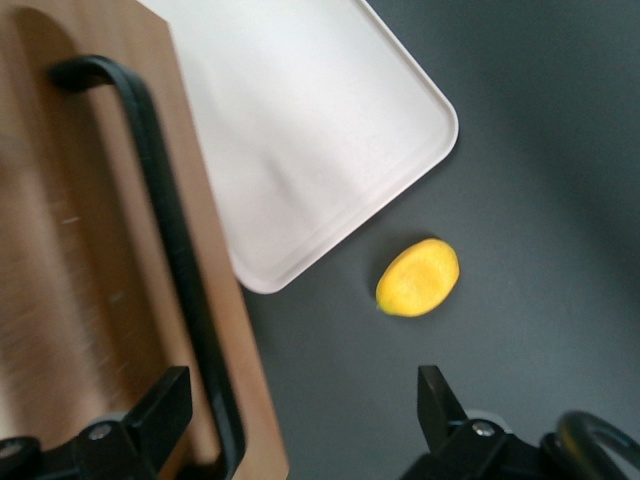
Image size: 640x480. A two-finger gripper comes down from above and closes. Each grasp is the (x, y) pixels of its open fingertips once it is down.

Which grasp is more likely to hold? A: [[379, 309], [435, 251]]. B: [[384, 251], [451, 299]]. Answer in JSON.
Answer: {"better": "B", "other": "finger_hits_object"}

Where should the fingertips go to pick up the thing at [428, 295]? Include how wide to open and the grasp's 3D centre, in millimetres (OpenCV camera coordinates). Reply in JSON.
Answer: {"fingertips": [[385, 251], [447, 302]], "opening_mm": 77, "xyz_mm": [88, 35, 370]}

